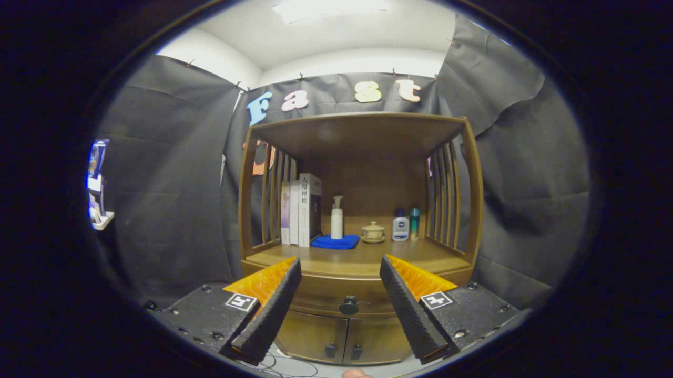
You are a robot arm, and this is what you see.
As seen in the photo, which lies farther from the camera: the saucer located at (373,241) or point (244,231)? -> the saucer located at (373,241)
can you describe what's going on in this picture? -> a gripper with two jaws is pointed at a brown wooden cabinet with an open shelf. the shelf holds some books, a pump bottle on a blue cloth, a small lidded pot and a couple of other bottles. dark fabric hangs all around, with colorful letters up above.
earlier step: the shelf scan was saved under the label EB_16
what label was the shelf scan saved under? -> EB_16
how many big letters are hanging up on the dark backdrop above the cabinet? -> four
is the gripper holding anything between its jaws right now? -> no, it's empty
